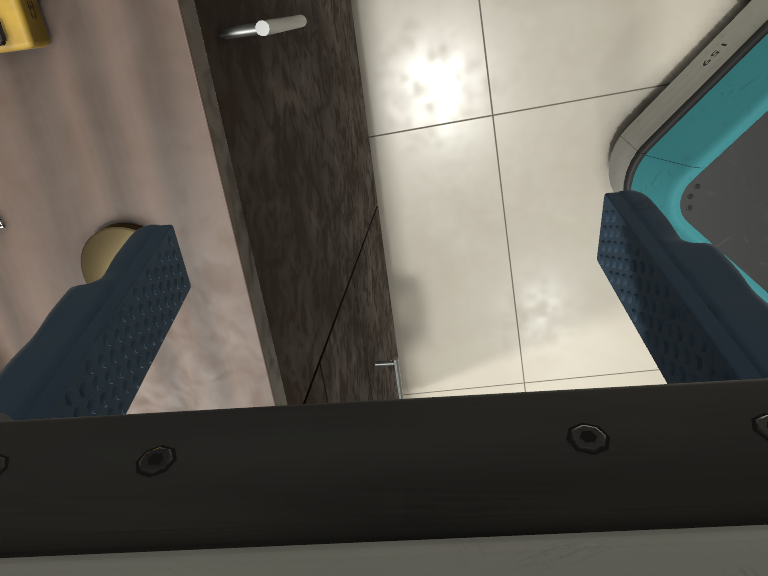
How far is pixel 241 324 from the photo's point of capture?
1.477 feet

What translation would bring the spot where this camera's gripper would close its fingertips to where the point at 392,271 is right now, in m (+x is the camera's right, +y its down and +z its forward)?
(0.017, -0.023, 1.136)

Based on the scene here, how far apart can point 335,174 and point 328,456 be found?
2.462 ft

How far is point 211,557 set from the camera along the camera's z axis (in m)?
0.061

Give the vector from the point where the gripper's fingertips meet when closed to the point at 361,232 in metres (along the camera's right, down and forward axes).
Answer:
(-0.036, -0.074, 0.796)

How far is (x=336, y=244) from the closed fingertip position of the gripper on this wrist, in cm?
62.0

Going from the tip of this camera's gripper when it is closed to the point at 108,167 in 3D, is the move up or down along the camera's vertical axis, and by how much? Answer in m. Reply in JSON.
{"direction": "up", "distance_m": 0.068}

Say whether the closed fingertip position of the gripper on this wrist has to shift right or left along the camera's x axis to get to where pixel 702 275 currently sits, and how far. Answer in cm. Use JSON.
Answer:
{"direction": "right", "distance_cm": 6.0}

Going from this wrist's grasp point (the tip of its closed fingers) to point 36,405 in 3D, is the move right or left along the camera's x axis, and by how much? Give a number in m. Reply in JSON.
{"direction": "left", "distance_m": 0.060}

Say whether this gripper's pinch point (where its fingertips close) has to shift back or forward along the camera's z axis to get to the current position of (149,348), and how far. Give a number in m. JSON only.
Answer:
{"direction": "back", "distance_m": 0.021}

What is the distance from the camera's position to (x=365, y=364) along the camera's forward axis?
920 millimetres

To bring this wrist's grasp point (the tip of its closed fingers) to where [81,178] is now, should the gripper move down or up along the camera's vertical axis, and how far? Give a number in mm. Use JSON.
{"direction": "up", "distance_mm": 61}

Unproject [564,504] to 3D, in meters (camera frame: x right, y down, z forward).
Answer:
(0.019, 0.022, 0.063)

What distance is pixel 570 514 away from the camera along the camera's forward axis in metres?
0.062

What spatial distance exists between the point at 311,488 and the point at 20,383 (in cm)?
6.9

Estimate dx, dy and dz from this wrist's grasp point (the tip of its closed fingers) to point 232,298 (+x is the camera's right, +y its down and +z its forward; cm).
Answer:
(-11.0, 2.0, 27.8)

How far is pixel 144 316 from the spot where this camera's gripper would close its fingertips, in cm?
6.3

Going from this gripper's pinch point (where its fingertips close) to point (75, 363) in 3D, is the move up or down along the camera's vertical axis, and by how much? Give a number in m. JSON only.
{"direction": "down", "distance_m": 0.026}

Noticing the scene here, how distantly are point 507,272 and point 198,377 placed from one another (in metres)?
0.898

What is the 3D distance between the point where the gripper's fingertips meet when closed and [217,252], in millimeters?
288
